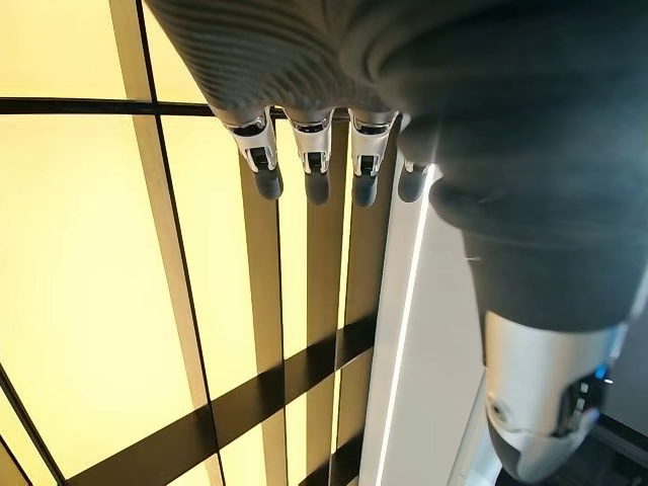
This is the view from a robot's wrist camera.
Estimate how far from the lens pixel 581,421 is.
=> Roughly 6.3 centimetres.
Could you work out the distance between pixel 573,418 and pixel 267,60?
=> Around 9.8 centimetres, point to point.
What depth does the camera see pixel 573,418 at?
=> Estimated at 6.3 centimetres.
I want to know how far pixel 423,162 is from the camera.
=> About 6.1 centimetres from the camera.
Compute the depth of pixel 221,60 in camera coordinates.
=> About 7.1 centimetres from the camera.
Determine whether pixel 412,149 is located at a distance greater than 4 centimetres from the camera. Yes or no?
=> Yes
